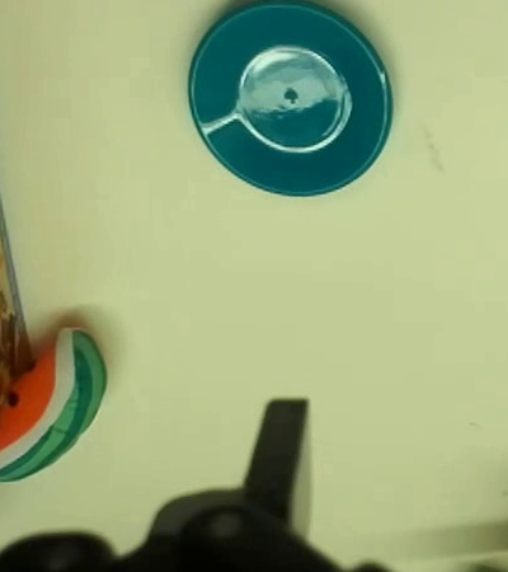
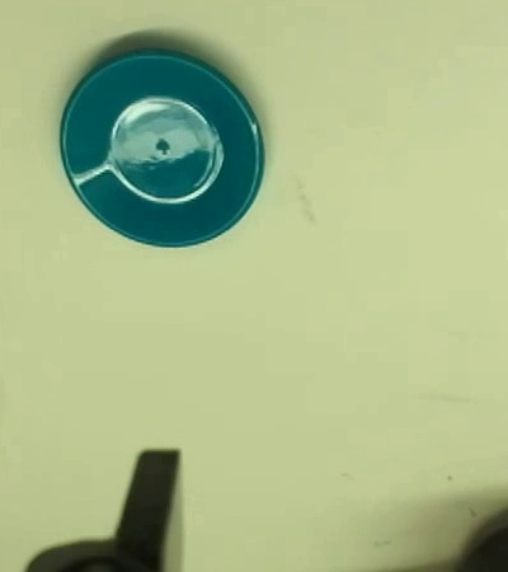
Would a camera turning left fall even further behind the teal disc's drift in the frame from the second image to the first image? yes
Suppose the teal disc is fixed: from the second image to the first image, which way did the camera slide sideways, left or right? left
